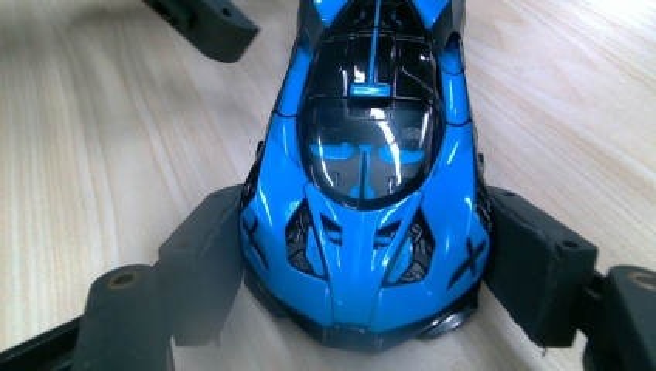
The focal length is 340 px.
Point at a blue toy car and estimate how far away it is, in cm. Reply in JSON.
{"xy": [365, 215], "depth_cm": 7.6}
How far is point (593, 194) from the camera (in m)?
0.11
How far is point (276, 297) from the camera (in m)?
0.08
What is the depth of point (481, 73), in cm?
14.6
